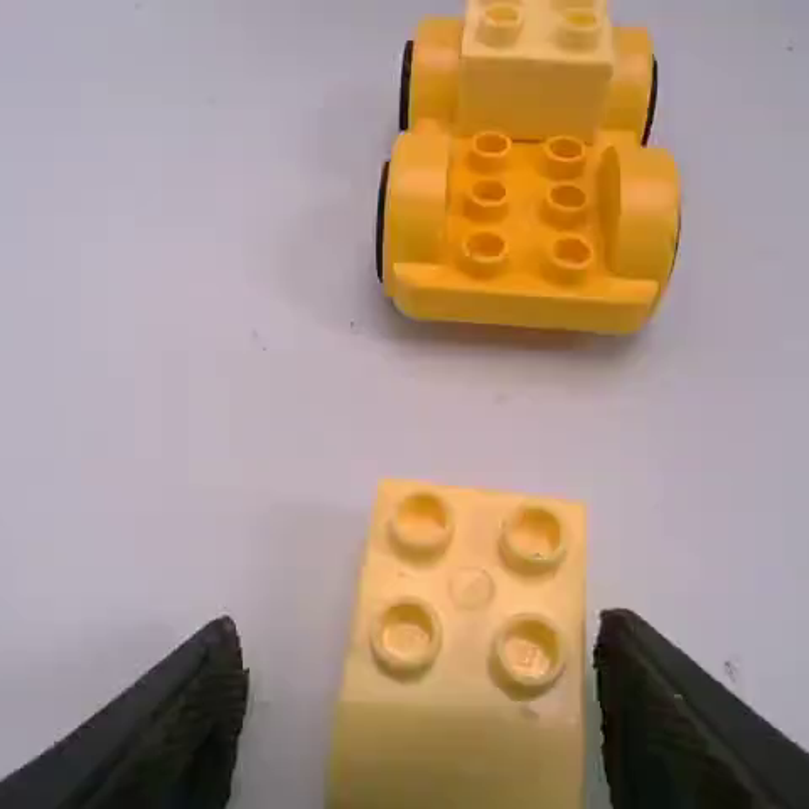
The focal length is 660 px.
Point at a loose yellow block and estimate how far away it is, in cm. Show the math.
Location: (472, 616)
Endpoints: (348, 644), (585, 644)
Apparent span = 585 − 348 = 237 px
Actual span ≈ 3.1 cm
Depth = focal length × actual span / apparent span = 660 × 3.1 / 237 = 8.6 cm
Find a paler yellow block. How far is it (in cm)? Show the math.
Location: (538, 81)
Endpoints: (459, 69), (616, 69)
Apparent span = 616 − 459 = 157 px
Actual span ≈ 3.3 cm
Depth = focal length × actual span / apparent span = 660 × 3.3 / 157 = 13.9 cm
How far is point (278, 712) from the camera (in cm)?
10.3
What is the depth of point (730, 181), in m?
0.18
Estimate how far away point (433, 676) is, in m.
0.08
